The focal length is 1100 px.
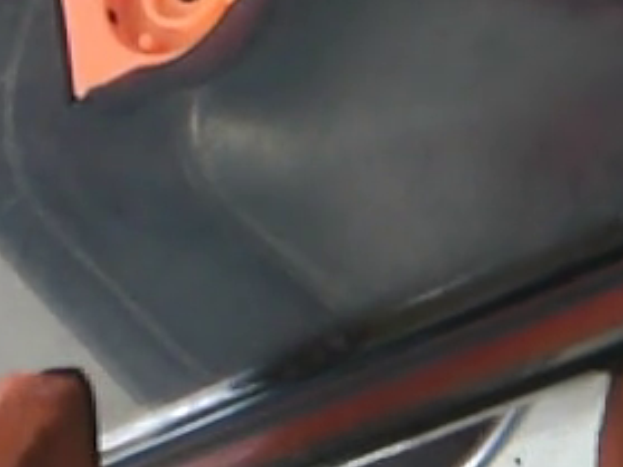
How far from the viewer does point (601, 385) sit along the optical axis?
0.202 meters

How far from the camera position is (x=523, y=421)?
211mm

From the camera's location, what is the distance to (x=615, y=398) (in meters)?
0.113

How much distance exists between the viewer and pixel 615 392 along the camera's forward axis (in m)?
0.113

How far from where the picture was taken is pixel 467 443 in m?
0.217

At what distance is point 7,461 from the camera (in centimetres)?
9.6
